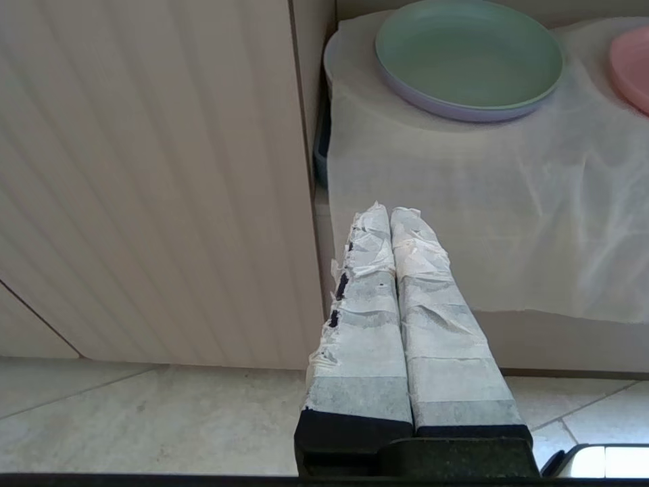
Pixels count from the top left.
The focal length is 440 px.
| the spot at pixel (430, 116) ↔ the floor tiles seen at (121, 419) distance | 0.69 m. |
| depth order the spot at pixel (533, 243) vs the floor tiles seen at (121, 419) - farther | The floor tiles seen at (121, 419). |
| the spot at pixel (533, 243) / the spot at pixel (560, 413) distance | 0.42 m. |
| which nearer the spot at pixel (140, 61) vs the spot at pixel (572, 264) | The spot at pixel (140, 61). |
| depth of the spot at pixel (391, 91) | 0.44 m. |
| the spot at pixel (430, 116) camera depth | 0.42 m. |
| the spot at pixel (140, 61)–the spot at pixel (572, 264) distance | 0.44 m. |
